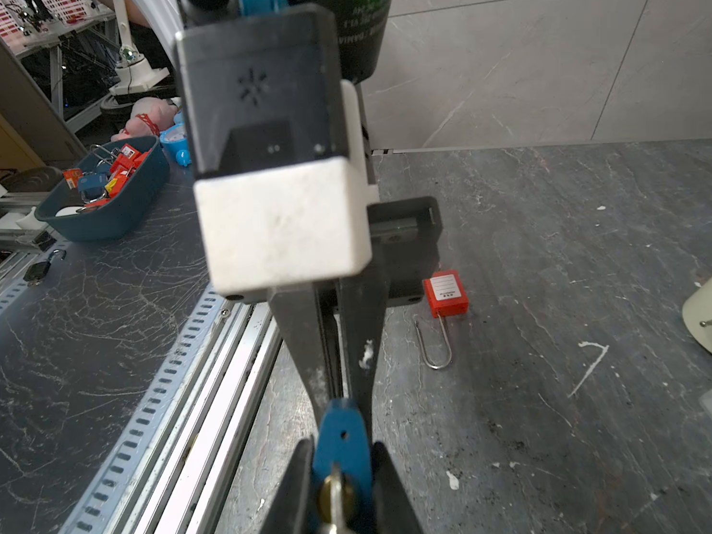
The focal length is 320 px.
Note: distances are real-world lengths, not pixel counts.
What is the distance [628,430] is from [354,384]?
28.2cm

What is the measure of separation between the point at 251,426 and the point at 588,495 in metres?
0.294

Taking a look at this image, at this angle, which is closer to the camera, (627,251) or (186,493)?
(186,493)

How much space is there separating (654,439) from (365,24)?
0.353 meters

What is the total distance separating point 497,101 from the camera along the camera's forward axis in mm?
587

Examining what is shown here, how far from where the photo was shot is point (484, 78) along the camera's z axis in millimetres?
566

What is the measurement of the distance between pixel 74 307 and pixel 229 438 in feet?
1.128

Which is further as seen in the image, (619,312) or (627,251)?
(627,251)

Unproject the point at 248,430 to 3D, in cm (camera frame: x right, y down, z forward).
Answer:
(-11.1, 15.6, 32.5)

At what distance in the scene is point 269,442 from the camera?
1.012 feet

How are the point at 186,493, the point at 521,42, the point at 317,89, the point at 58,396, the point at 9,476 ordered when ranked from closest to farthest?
the point at 317,89, the point at 186,493, the point at 9,476, the point at 58,396, the point at 521,42

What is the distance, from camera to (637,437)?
275mm

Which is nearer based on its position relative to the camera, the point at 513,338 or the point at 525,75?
the point at 513,338

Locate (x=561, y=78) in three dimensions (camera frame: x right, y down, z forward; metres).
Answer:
(0.332, -0.288, 0.549)

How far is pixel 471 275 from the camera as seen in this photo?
40.1 cm

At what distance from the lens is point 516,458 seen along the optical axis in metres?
0.275

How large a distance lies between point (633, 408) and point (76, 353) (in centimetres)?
61.5

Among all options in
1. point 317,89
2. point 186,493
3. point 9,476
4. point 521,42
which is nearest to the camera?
point 317,89

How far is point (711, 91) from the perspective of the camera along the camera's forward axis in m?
0.527

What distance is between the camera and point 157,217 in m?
0.581

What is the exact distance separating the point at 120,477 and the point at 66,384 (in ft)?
0.510

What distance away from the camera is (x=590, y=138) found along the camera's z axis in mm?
602

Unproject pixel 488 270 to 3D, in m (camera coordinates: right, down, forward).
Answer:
(0.160, 0.004, 0.403)
